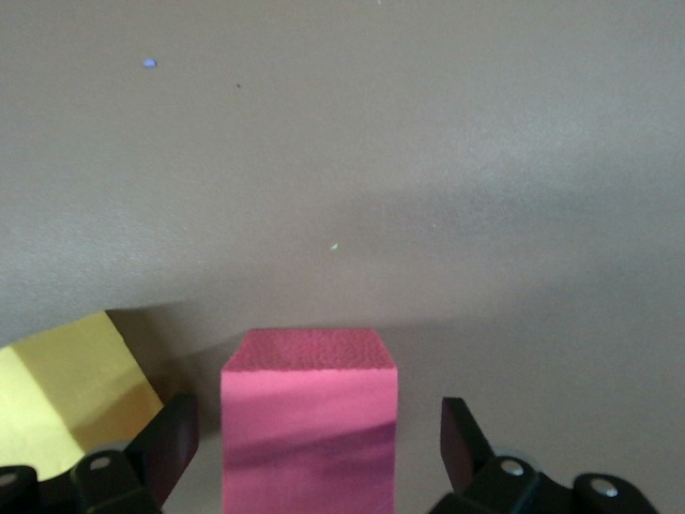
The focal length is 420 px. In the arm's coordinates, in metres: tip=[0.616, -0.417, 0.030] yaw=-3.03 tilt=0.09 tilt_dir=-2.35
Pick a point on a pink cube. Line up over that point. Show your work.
Pink cube: pixel (308, 424)
Where the gripper would land: (319, 418)
Error right in the image: about -0.003 m
Error up in the image: about 0.009 m
Image right, in the arm's axes = (cos(yaw), sin(yaw)) = (cos(-3.03), sin(-3.03)) = (-0.994, -0.111)
Image up, in the arm's axes = (-sin(yaw), cos(yaw)) = (0.111, -0.994)
Move = error right * image right + error up * image up = -0.003 * (-0.994, -0.111) + 0.009 * (0.111, -0.994) = (0.004, -0.009) m
Goal = tip + move = (0.616, -0.417) + (0.004, -0.009) = (0.620, -0.426) m
Length of the move = sqrt(0.004^2 + (-0.009)^2) = 0.010 m
Lined up before the move (within 0.02 m)? 0.010 < 0.02, so yes
